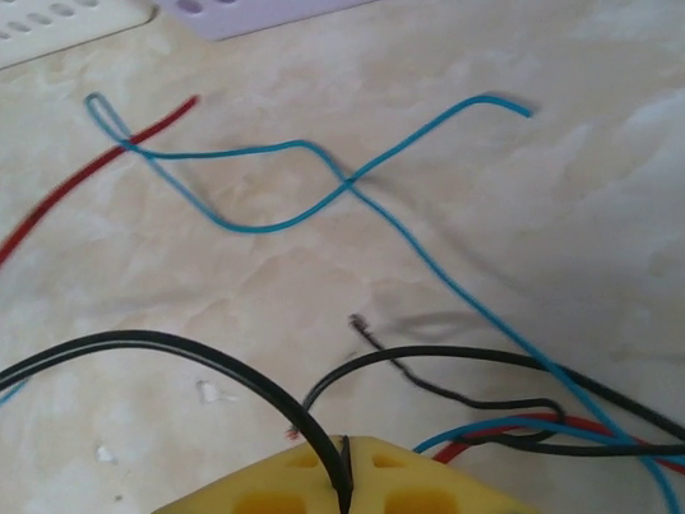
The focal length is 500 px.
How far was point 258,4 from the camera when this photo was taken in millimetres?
174

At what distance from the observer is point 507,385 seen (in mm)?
126

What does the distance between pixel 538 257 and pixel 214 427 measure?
112 millimetres

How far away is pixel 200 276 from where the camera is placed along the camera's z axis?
177 millimetres

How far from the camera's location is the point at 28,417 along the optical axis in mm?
198

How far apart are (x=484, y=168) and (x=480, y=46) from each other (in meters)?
0.039

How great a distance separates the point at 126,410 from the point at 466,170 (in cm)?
14.2

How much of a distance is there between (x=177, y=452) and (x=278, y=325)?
5.5 cm

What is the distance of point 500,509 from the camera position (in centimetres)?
6.4

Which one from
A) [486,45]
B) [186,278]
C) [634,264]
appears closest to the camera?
[634,264]

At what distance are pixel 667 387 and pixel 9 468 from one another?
231 millimetres

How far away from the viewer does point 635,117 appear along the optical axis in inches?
5.03

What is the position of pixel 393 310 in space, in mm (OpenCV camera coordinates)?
(15, 15, 144)

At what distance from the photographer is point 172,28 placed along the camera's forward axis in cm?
21.4

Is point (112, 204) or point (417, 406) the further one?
point (112, 204)

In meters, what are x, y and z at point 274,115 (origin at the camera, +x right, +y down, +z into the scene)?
(-0.024, -0.050, 0.179)

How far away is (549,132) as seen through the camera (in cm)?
13.6

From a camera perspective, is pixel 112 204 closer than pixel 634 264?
No

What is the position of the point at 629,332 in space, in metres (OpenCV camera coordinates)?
(0.068, 0.018, 0.117)

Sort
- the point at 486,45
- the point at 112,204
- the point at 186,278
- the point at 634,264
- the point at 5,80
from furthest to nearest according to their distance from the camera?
the point at 5,80 → the point at 112,204 → the point at 186,278 → the point at 486,45 → the point at 634,264

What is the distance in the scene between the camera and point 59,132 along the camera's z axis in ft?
0.764
